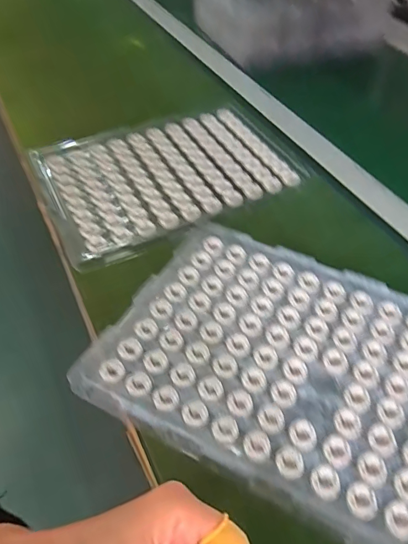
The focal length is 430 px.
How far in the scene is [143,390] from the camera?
402 millimetres

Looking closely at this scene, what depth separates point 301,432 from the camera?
1.187ft

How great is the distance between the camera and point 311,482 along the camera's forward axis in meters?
0.334

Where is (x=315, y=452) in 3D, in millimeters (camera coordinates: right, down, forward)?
(96, 155, 350)

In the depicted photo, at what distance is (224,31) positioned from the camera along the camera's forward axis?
3.051 ft

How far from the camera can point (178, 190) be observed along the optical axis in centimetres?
60.5

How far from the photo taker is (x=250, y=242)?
0.523 metres

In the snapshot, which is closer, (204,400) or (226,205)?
(204,400)

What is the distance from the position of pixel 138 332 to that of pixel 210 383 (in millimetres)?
97

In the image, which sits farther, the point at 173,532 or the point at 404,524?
the point at 404,524

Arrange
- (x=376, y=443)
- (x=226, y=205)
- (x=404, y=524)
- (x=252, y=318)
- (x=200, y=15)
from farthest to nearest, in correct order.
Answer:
(x=200, y=15) → (x=226, y=205) → (x=252, y=318) → (x=376, y=443) → (x=404, y=524)

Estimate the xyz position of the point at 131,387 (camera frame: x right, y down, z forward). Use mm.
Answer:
(-67, 110, 405)

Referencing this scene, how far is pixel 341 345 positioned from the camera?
41.8 cm

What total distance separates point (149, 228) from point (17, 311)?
1.110 meters

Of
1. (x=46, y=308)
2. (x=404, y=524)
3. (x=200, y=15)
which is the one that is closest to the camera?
(x=404, y=524)

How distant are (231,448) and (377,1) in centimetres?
93.5

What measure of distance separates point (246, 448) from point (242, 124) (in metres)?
0.525

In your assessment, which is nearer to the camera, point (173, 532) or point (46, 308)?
point (173, 532)

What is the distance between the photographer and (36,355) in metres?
1.552

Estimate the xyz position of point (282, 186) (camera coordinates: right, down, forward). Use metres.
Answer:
(0.114, -0.120, 0.608)

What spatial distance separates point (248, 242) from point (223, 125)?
0.271 m

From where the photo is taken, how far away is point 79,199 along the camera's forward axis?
1.958 ft

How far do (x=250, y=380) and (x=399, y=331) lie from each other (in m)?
0.166
